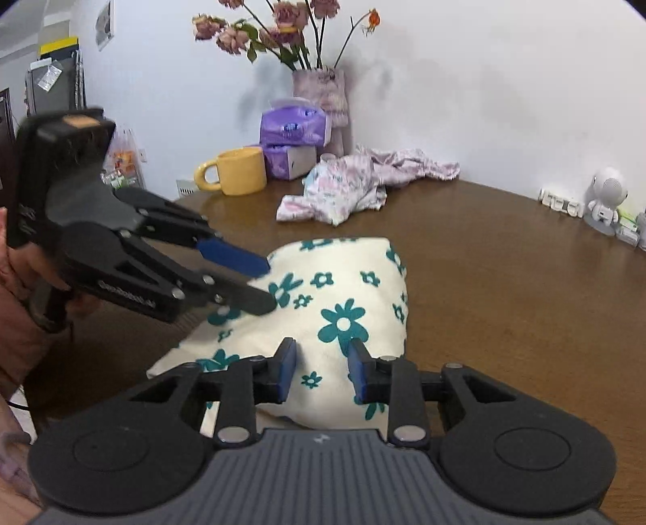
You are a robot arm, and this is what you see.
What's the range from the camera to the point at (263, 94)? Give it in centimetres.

Depth: 80.5 cm.

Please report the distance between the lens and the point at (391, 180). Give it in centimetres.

It's roughly 53.5 cm from the lens.

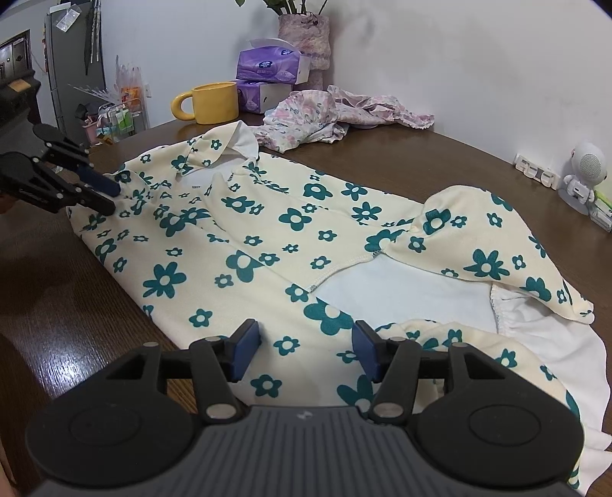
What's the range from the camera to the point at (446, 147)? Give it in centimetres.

Depth: 45.2 cm.

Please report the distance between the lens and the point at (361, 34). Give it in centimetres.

It's roughly 50.4 cm from the lens.

